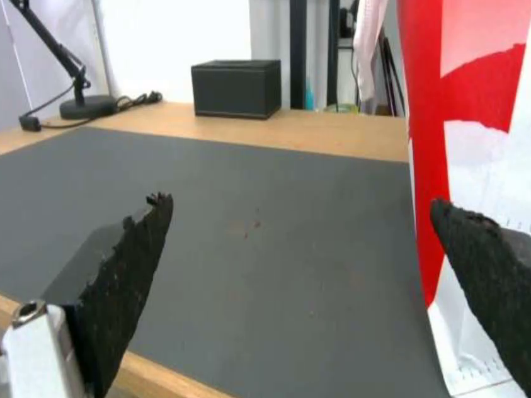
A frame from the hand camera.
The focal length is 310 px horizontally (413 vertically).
The longest side of the black box is approximately 22.6 centimetres.
Seen from the camera, the black box lies at a depth of 75.8 centimetres.
